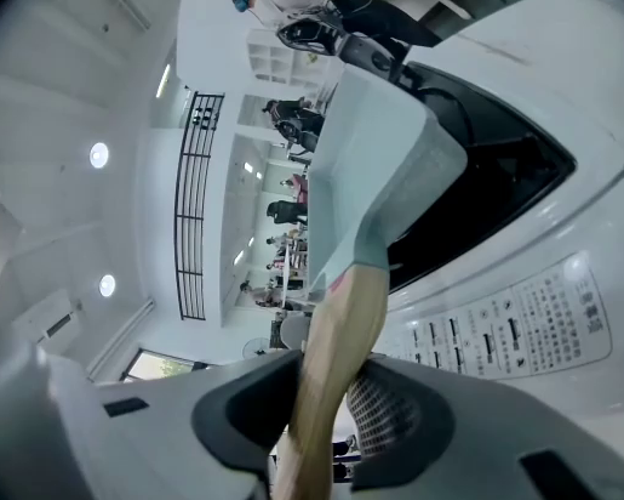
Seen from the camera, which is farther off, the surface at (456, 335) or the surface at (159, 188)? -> the surface at (159, 188)
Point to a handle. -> (330, 376)
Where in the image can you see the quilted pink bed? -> not visible
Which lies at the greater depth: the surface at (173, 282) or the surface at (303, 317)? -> the surface at (173, 282)
